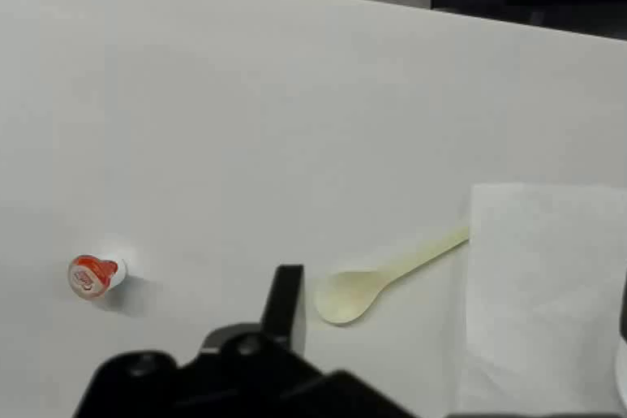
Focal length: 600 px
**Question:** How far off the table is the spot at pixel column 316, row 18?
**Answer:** roughly 0 millimeters

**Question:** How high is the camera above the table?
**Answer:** roughly 416 millimeters

